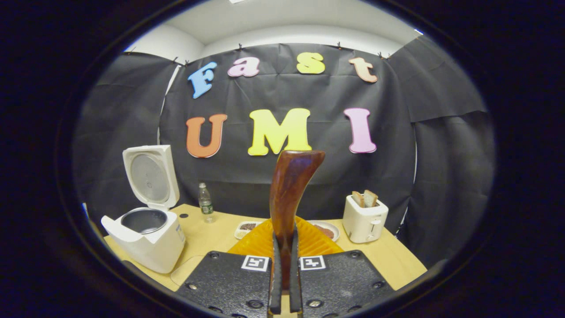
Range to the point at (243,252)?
0.073 metres

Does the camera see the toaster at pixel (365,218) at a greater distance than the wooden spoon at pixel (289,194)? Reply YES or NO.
YES

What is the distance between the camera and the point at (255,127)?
0.778 metres

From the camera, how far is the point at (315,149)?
0.739 metres

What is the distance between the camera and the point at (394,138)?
0.656 metres

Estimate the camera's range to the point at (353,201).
0.482 metres

